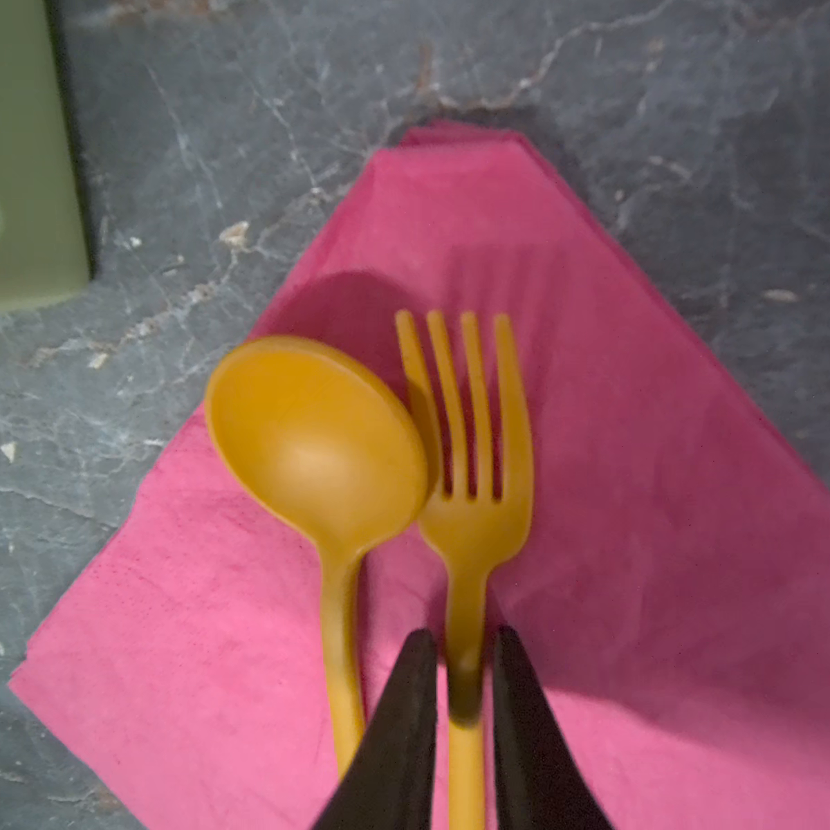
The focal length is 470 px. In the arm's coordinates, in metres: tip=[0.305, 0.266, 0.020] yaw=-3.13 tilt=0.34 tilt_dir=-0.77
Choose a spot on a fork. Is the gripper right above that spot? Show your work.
Fork: at (474, 523)
Spot straight below the gripper: (459, 662)
Error right in the image ≈ 0.003 m
Error up in the image ≈ 0.029 m
Image right, in the arm's axes = (cos(yaw), sin(yaw)) = (cos(-3.13), sin(-3.13)) = (-1.000, -0.012)
Image up, in the arm's axes = (-sin(yaw), cos(yaw)) = (0.012, -1.000)
Move = error right · image right + error up · image up = 0.003 · (-1.000, -0.012) + 0.029 · (0.012, -1.000) = (-0.003, -0.029) m
Goal = tip + move = (0.305, 0.266) + (-0.003, -0.029) = (0.302, 0.237) m
Distance to move = √((-0.003)² + (-0.029)²) = 0.029 m
Lined up (within 0.02 m)? 0.029 ≥ 0.02, so no
